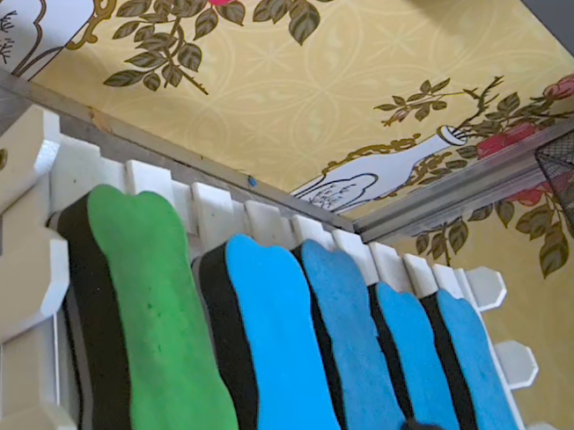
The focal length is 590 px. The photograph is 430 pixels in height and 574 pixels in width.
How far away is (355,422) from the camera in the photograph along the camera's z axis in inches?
8.15

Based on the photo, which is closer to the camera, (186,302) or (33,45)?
(186,302)

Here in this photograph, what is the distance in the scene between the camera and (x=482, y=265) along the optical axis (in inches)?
36.89

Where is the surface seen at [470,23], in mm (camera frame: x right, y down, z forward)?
(175, -187, 661)

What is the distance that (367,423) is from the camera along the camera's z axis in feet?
0.692

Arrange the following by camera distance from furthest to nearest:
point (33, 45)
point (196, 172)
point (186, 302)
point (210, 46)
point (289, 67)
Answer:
point (196, 172)
point (289, 67)
point (210, 46)
point (33, 45)
point (186, 302)

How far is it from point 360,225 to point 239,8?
1.726 feet

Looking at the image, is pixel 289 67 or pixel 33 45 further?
pixel 289 67

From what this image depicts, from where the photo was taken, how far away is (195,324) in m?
0.162

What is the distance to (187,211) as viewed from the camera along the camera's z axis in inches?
8.15

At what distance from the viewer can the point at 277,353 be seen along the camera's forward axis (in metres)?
0.188

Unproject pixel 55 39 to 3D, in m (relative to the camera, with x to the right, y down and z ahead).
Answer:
(-0.220, -0.158, 0.523)

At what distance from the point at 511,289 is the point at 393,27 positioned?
16.20 inches

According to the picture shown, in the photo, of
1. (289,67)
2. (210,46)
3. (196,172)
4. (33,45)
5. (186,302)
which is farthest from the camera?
(196,172)

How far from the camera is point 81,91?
1.952ft

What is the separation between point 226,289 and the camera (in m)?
0.186

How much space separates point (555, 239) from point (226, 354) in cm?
78.1

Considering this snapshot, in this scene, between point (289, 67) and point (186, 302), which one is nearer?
point (186, 302)

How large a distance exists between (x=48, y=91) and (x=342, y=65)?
0.319 m

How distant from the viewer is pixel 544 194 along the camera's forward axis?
907mm

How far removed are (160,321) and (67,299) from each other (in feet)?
0.079

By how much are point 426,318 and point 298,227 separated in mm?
68

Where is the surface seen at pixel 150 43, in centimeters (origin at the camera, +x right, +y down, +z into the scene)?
(-13.4, -16.0, 56.5)
